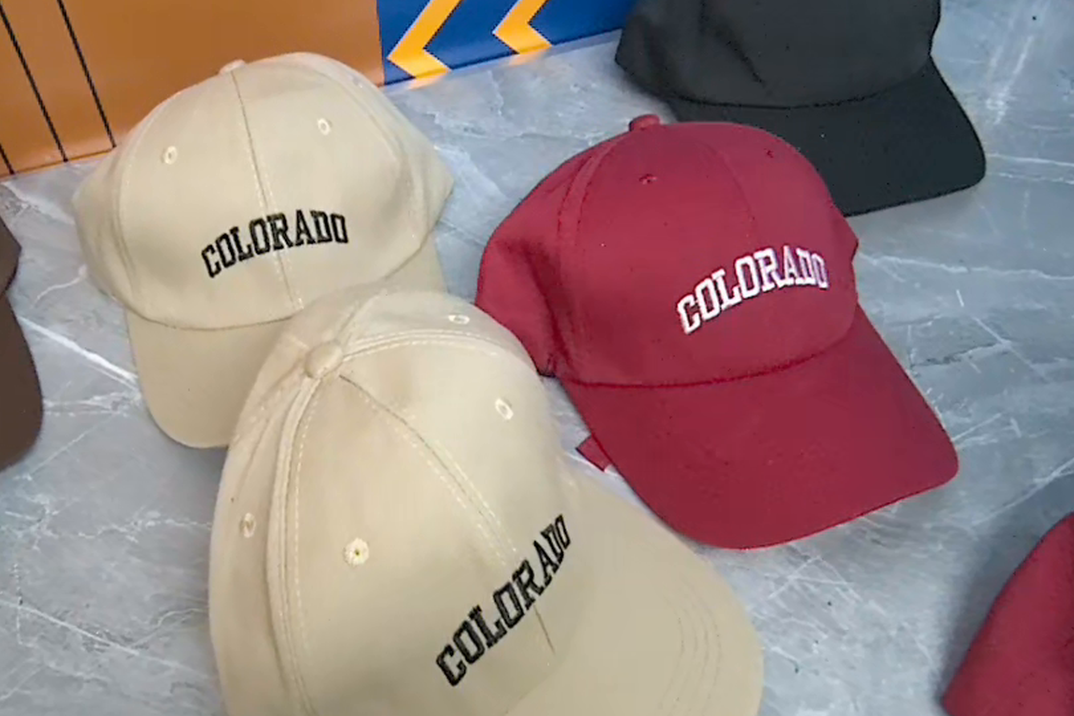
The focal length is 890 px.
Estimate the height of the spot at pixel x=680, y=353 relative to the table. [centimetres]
~4.6 cm.
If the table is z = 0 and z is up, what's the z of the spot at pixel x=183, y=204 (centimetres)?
~7.5 cm.
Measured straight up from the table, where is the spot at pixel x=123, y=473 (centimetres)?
~0.0 cm.
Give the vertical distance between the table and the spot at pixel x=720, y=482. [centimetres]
~2.3 cm.
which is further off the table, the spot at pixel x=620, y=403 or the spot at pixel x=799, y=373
The spot at pixel x=799, y=373.
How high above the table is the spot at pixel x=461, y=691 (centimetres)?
~3.9 cm.
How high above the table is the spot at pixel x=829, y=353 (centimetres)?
~3.9 cm.
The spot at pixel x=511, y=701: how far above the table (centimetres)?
~2.5 cm.
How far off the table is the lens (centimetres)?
~36.7 cm.
